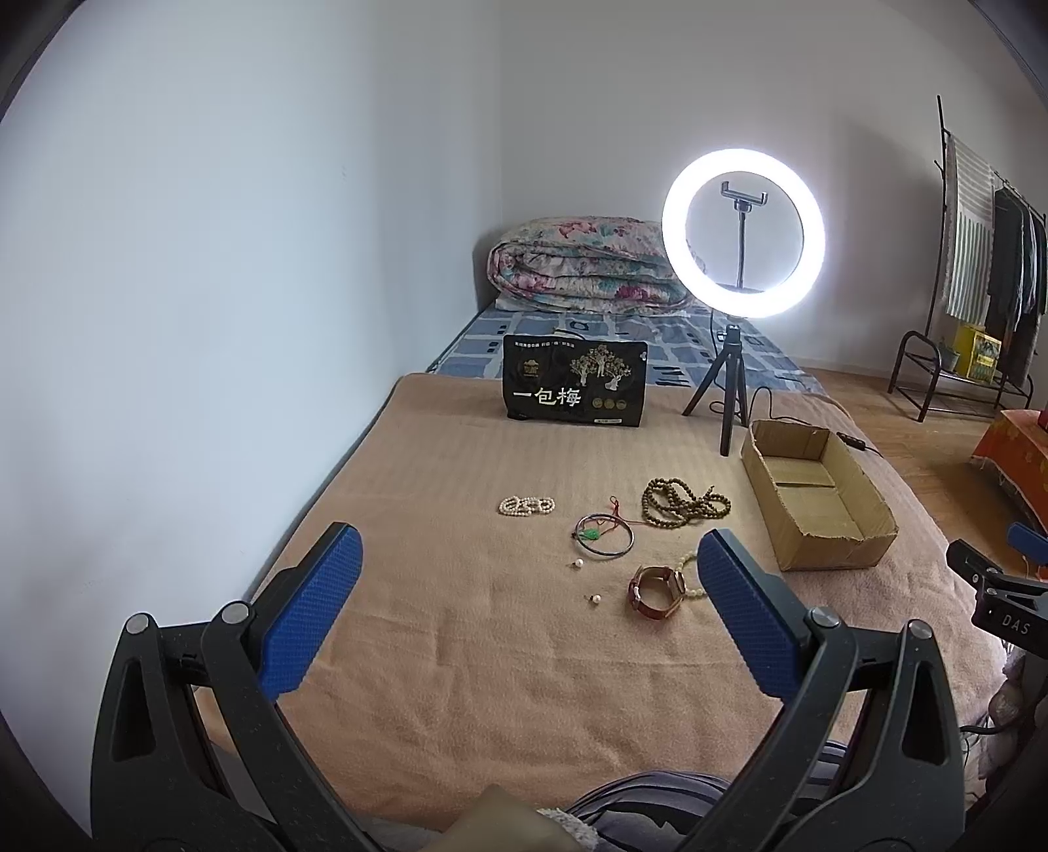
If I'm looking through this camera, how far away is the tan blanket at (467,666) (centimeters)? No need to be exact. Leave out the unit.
31
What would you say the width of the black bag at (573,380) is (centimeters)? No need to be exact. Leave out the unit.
14
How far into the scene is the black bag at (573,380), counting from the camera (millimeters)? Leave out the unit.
661
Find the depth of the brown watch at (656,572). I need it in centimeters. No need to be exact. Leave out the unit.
39
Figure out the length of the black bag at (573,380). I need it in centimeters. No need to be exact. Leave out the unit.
24
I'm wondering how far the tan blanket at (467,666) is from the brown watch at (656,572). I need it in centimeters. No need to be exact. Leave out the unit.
22
